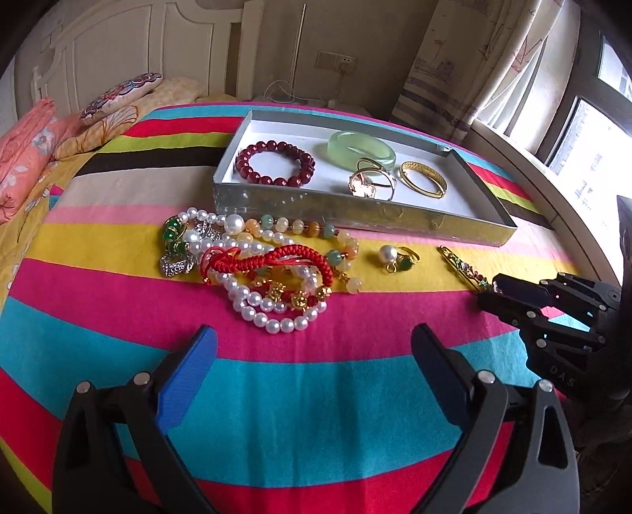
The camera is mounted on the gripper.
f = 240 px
So how far away from us is the surface at (x=262, y=83) in this picture? Tell me briefly. Answer: Around 33.4 inches.
What is the distance between the camera and the surface at (x=357, y=58)? Tell me briefly. Answer: About 30.9 inches from the camera.
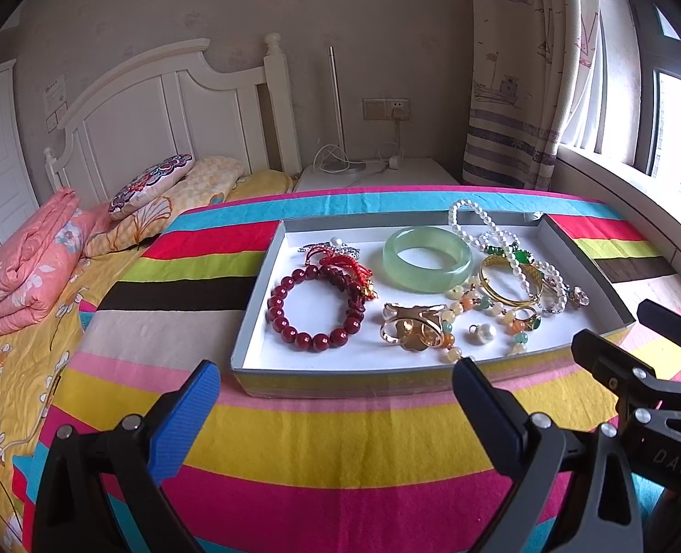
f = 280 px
So how far away from us is the surface at (x=478, y=227) in this picture? Tell me briefly. Answer: Around 10.5 inches.
What is the distance between the camera and the surface at (x=248, y=296)? Tell me briefly. Answer: About 9.2 inches from the camera.
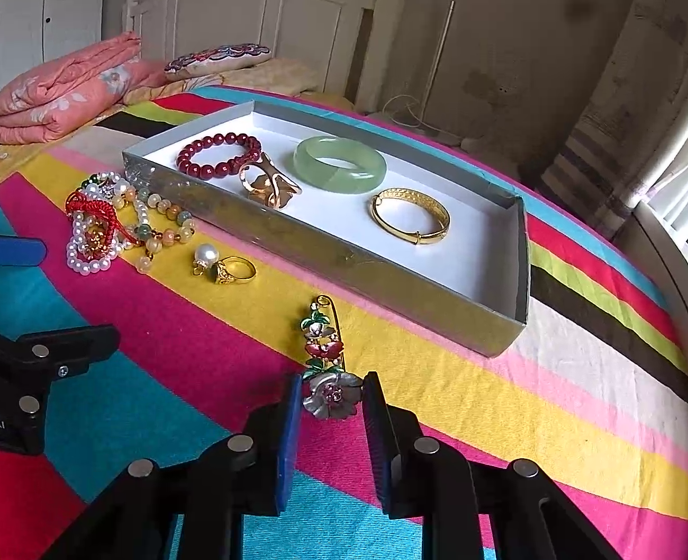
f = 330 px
So how far away from us is the surface at (x=292, y=25) in this picture? Tell me briefly. Answer: Around 36.6 inches.
What is the distance between the camera and the surface at (x=233, y=469)? Tell me briefly. Answer: About 2.4 inches from the camera.
